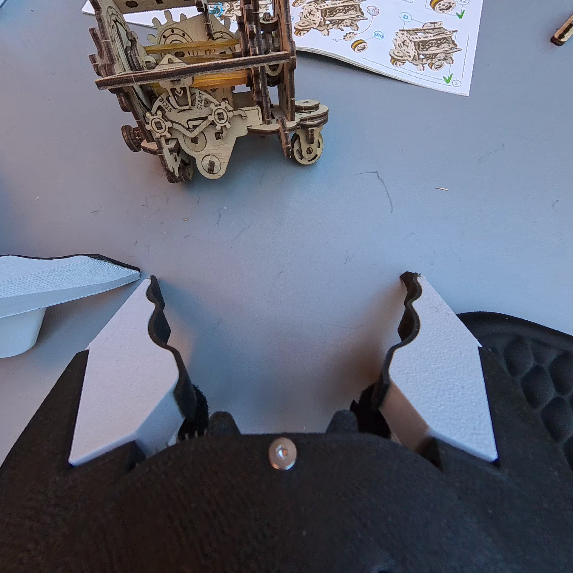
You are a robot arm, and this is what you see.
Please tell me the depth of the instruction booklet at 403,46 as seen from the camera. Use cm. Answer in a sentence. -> The instruction booklet at 403,46 sits 18.1 cm from the camera.
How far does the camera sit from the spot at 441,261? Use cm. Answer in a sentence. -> Relative to the camera, the spot at 441,261 sits at a depth of 14.6 cm.
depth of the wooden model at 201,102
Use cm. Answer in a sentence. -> Looking through the camera, the wooden model at 201,102 is about 11.4 cm away.
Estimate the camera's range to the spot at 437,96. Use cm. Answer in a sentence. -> In this image, the depth of the spot at 437,96 is roughly 17.3 cm.
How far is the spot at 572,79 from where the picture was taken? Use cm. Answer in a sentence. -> As far as I can tell, the spot at 572,79 is 17.6 cm from the camera.
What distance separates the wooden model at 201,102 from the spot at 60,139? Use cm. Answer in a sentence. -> The Euclidean distance from the wooden model at 201,102 to the spot at 60,139 measures 12.6 cm.
